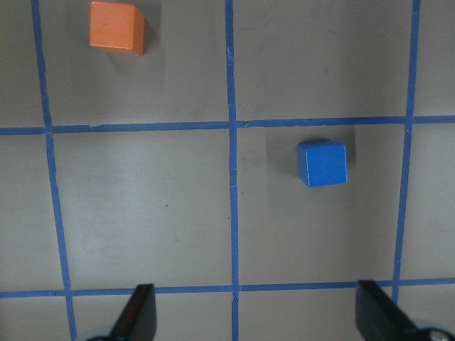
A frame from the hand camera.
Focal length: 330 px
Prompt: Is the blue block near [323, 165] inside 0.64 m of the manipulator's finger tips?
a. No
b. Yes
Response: b. Yes

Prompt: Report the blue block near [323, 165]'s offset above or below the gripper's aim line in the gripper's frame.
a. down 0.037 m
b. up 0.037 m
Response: b. up 0.037 m

